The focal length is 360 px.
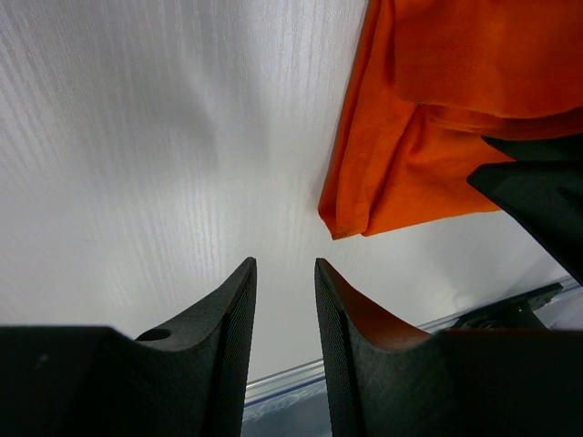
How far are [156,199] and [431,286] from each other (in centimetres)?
31.5

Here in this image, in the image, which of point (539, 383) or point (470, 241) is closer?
point (539, 383)

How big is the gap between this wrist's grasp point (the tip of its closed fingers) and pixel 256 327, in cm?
18.3

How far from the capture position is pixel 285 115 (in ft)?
0.545

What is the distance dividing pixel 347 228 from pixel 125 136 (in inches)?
5.05

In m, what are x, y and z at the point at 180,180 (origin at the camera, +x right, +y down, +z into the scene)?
(-0.054, -0.019, 0.172)

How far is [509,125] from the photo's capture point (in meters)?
0.161

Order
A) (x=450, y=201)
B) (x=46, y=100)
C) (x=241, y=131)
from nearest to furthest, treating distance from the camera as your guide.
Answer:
1. (x=46, y=100)
2. (x=241, y=131)
3. (x=450, y=201)

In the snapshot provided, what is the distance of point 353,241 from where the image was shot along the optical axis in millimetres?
267

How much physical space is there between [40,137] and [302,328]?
27.6 centimetres

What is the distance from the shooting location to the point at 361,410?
2.57 inches

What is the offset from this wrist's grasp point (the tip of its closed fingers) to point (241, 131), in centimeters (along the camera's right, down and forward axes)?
(-2.0, -5.9, 1.5)

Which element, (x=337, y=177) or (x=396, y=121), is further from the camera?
(x=337, y=177)

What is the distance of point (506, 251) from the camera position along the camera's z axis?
15.41 inches

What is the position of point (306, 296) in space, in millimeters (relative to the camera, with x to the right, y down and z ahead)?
(12, 64, 304)

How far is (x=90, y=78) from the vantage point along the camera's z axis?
126 millimetres

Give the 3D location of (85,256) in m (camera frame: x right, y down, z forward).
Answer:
(-0.108, 0.019, 0.185)

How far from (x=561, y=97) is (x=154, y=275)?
8.68 inches

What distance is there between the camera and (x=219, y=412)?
0.069 m

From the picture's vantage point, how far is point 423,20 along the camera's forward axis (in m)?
0.141

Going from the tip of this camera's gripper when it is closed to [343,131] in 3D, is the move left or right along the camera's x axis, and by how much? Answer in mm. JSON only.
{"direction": "right", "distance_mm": 30}

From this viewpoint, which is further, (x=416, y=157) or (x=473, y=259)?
(x=473, y=259)

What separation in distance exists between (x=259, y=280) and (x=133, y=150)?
13.9cm

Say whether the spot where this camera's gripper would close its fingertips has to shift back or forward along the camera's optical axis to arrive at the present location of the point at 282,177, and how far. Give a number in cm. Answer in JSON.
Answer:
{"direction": "forward", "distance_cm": 4.5}

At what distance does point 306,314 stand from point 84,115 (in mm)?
251

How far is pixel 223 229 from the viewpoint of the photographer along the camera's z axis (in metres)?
0.208

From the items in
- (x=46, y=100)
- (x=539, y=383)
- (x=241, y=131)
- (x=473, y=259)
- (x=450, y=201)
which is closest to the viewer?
(x=539, y=383)
